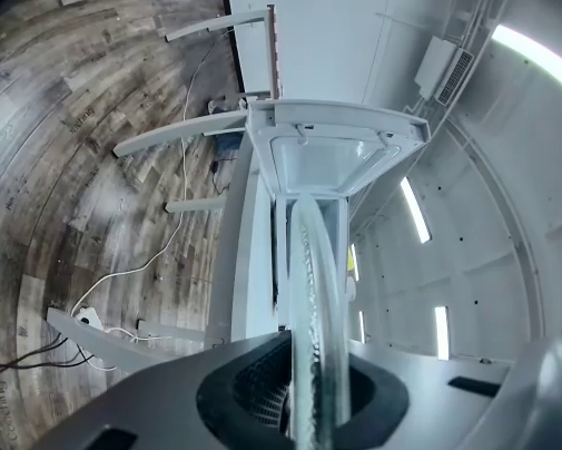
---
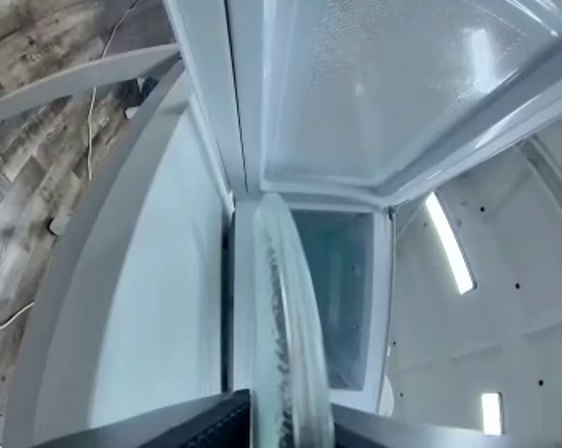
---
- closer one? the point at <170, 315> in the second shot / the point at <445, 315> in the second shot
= point at <170, 315> in the second shot
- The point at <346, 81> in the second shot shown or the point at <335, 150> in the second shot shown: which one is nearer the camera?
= point at <346, 81> in the second shot shown
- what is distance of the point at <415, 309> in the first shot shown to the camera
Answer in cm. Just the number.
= 266.8
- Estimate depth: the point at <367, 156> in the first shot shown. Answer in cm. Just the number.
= 25.6
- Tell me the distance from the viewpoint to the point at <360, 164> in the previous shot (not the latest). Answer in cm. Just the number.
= 29.1
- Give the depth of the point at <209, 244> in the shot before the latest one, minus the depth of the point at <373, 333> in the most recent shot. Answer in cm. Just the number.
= 122.3
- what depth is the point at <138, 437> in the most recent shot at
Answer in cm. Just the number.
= 4.7
